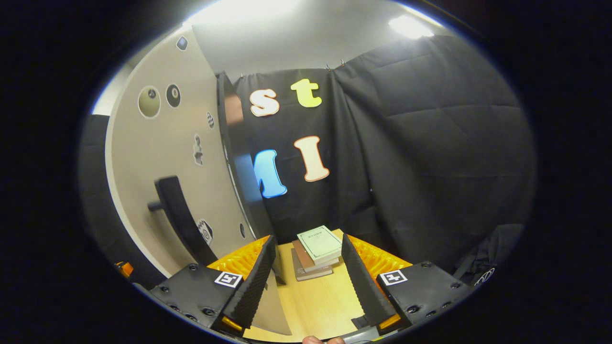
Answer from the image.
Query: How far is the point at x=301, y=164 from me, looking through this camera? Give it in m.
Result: It's roughly 0.973 m from the lens.
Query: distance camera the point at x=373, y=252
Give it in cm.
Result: Roughly 10.1 cm from the viewpoint.
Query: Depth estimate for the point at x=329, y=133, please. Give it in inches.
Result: Somewhere near 38.1 in.
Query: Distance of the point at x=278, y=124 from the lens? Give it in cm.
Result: 91.6 cm.
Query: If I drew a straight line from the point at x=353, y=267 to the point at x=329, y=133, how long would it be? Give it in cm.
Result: That's roughly 96.5 cm.
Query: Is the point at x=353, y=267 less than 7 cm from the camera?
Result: nope
